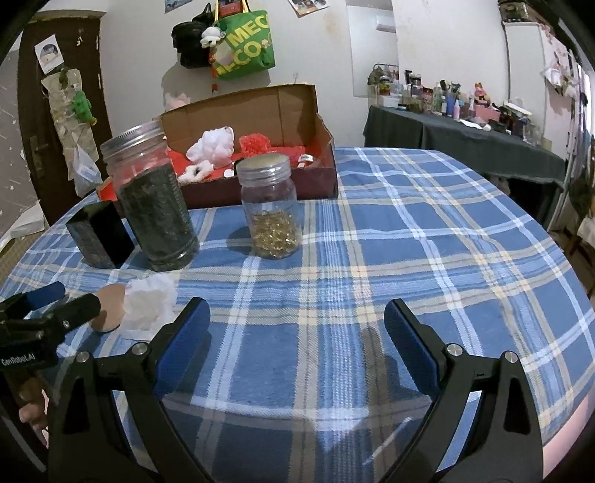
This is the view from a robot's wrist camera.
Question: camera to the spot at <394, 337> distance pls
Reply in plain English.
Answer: The spot at <394, 337> lies at roughly 9.7 cm from the camera.

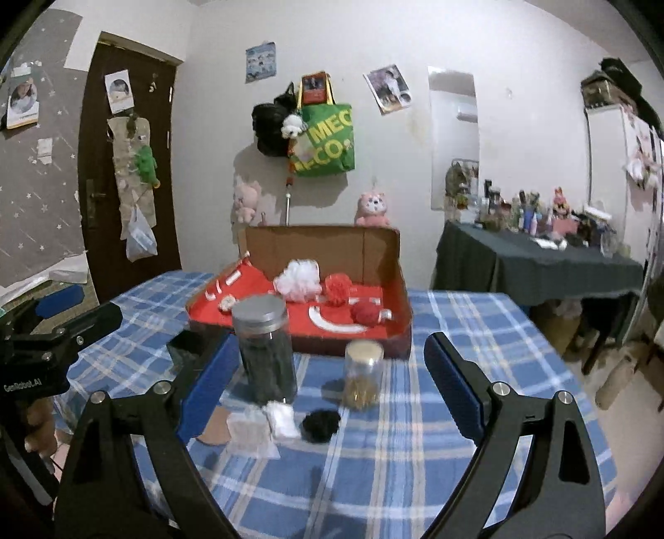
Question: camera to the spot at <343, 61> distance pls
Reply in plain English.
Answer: The spot at <343, 61> lies at roughly 114.6 cm from the camera.

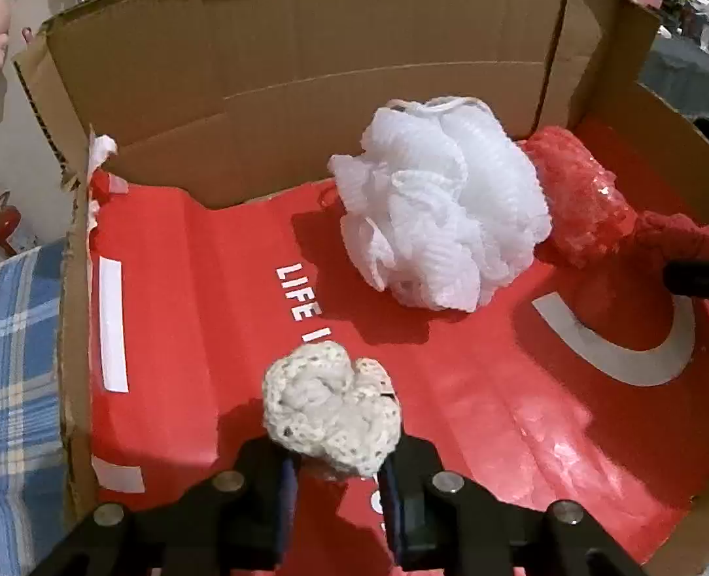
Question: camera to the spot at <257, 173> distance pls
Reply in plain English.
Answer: The spot at <257, 173> lies at roughly 21.1 cm from the camera.

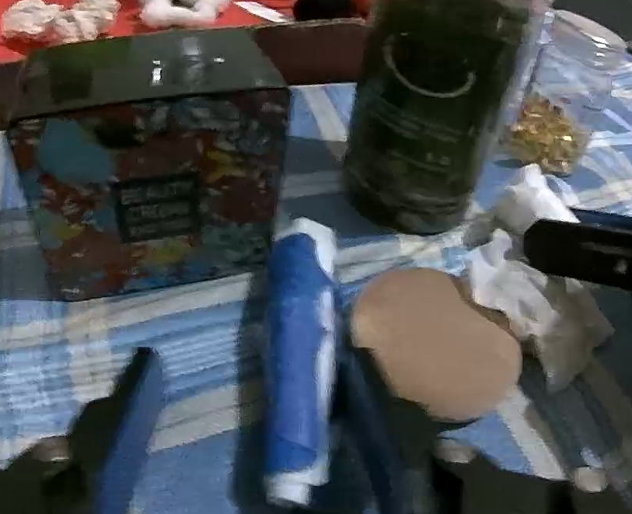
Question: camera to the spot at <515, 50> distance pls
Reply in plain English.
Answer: The spot at <515, 50> lies at roughly 12.8 cm from the camera.

